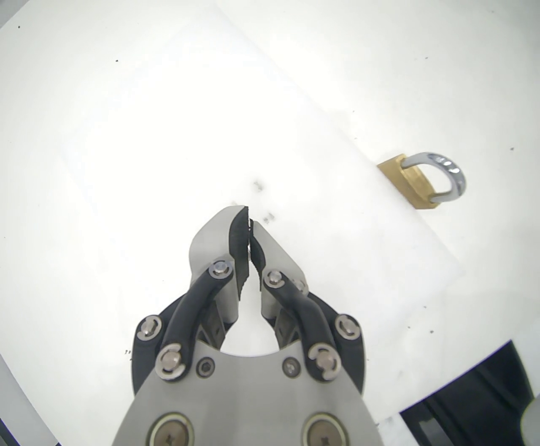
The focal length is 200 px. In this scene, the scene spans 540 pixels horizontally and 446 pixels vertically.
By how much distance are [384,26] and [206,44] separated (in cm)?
16.0

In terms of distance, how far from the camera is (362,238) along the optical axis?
0.561 ft

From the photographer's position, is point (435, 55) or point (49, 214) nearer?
point (435, 55)

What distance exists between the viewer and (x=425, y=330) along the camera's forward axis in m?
0.169

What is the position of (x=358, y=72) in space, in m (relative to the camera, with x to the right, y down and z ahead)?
(0.089, -0.132, 0.167)

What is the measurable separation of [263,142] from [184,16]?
0.464ft

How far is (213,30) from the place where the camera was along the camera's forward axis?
6.79 inches

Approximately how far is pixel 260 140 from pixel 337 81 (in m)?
0.084

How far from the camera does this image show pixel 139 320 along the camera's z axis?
0.189 meters

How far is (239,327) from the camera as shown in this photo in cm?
18.1

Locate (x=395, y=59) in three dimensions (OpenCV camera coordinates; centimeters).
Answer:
(12.2, -14.5, 16.4)

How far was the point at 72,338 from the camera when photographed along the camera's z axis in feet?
0.638

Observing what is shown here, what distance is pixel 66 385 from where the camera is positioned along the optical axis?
0.648 ft

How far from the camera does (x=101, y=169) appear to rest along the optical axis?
0.607 ft

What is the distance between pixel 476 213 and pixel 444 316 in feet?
0.313

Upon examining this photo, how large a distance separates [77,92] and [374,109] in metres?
0.279

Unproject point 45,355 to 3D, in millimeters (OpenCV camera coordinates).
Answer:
(-231, 143, 198)

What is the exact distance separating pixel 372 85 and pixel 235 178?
14.3cm

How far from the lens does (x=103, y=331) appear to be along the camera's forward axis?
0.192 m
